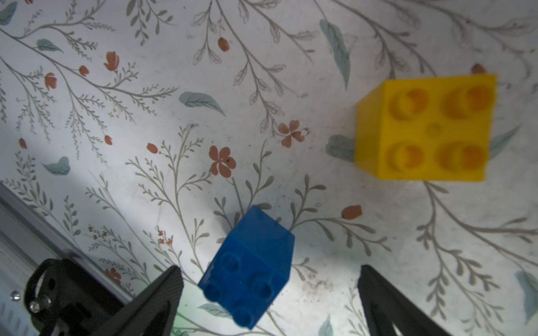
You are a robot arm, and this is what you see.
Question: If I tell a helper to swap the small yellow brick located at 424,128 with the dark blue brick located at 250,262, in which direction would they carry the small yellow brick located at 424,128 across the image, right or left?
Answer: left

Question: Were the photo printed and hung upside down on a wall, which of the dark blue brick located at 250,262 or the small yellow brick located at 424,128 would be seen nearer the ceiling?
Answer: the dark blue brick

Question: Taking min over x of the image's centre point and the small yellow brick located at 424,128, which would be picked, the object or the centre?
Answer: the centre

